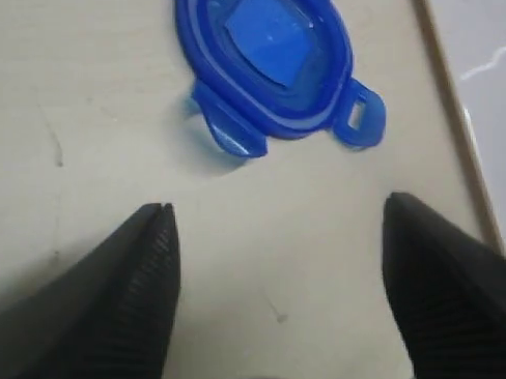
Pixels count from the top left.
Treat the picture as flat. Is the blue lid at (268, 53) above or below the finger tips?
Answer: Above.
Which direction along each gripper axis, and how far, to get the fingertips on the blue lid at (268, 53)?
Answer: 0.5 centimetres to the left, 2.5 centimetres up and 10.3 centimetres forward.
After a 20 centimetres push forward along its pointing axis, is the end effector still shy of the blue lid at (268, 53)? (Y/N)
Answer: N.
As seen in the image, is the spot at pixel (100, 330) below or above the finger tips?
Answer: Below.
